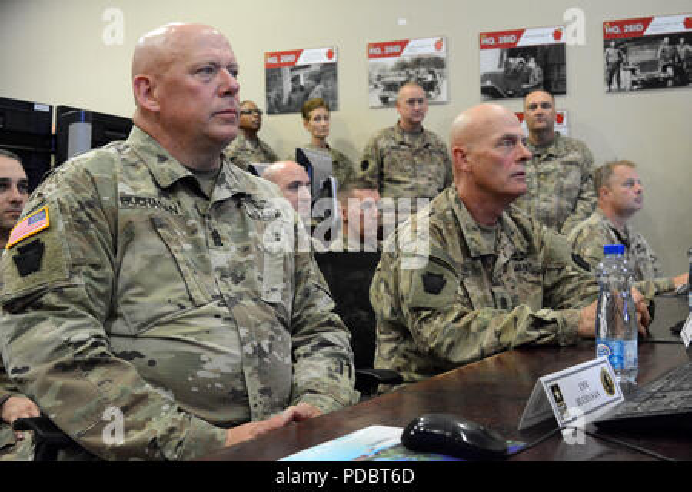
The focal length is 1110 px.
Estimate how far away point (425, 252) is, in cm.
219.5
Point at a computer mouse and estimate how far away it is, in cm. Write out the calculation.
Position in the image: (454, 437)
Edge pixels: (405, 429), (508, 448)
Apparent size = sqrt((508 - 405)^2 + (448 - 429)^2) = 105 px
Actual size: about 13.0 cm
Depth = focal length * actual size / apparent size = 1110 * 13.0 / 105 = 137.4 cm
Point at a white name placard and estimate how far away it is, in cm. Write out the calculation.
Position in the image: (572, 395)
Edge pixels: (522, 415), (614, 378)
Apparent size = sqrt((614 - 522)^2 + (415 - 378)^2) = 99 px
Actual size: about 13.4 cm
Depth = focal length * actual size / apparent size = 1110 * 13.4 / 99 = 150.2 cm
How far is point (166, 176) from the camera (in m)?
1.903
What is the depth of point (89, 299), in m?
1.773
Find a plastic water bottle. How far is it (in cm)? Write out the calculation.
Position in the image: (617, 315)
Edge pixels: (611, 245), (623, 385)
Apparent size = sqrt((623 - 611)^2 + (385 - 245)^2) = 141 px
Actual size: about 23.9 cm
Depth = focal length * actual size / apparent size = 1110 * 23.9 / 141 = 188.1 cm
